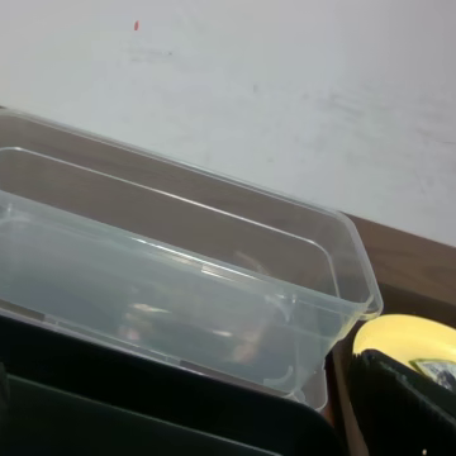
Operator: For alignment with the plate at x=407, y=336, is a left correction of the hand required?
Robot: No.
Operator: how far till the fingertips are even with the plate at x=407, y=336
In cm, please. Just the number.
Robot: 22.3
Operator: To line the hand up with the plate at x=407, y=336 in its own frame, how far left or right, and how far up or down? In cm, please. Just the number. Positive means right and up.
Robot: [21.2, -18.1]
